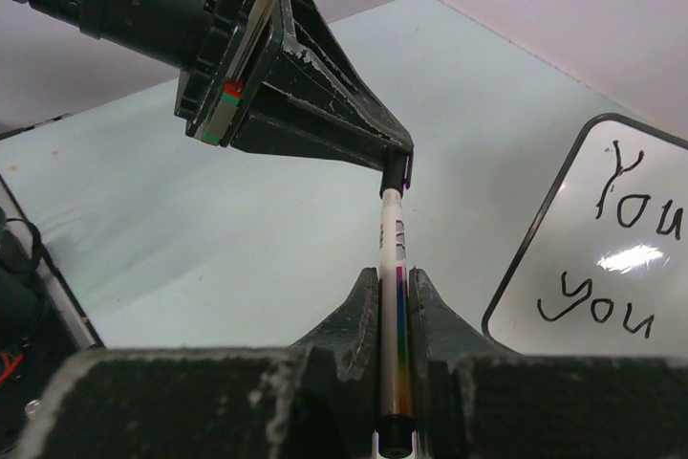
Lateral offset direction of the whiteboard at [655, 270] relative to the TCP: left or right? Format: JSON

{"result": "right"}

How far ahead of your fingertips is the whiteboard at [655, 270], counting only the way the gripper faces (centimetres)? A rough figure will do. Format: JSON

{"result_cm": 9}

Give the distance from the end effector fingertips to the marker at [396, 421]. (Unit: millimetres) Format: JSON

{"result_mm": 65}

